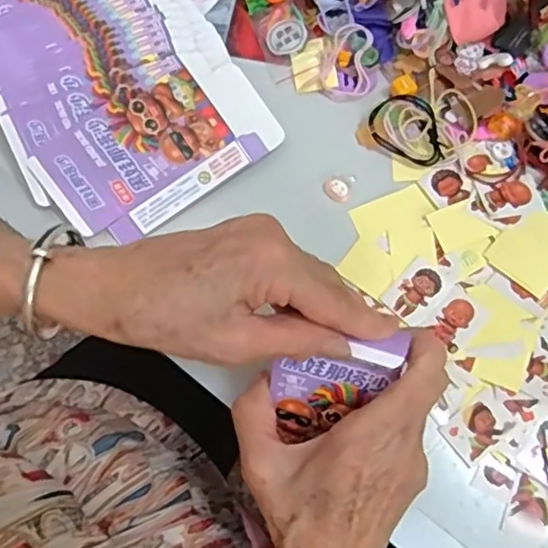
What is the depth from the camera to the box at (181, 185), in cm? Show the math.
Opposite edges: (61, 211), (251, 84)
Real span across the line of sight ≈ 15.3 cm
Apparent span = √((251 - 61)² + (211 - 84)²) = 229 px
Focal length ≈ 600 px
Distance = focal length × real span / apparent span = 600 × 15.3 / 229 = 40.1 cm
